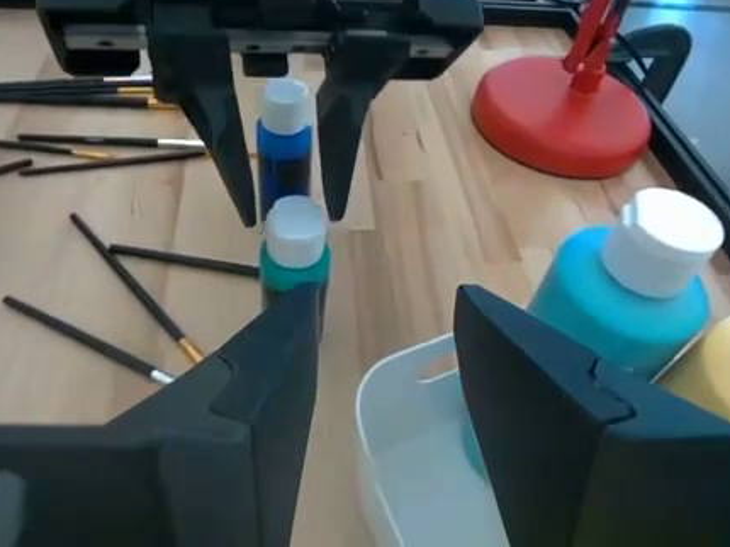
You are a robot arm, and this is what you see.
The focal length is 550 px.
Turn this photo upside down. Is the gripper then to the right or left of the small blue bottle @ 284,143?
=> left
From the camera's view, to sweep the small blue bottle @ 284,143 away from the gripper, do you sweep to the right?
=> no
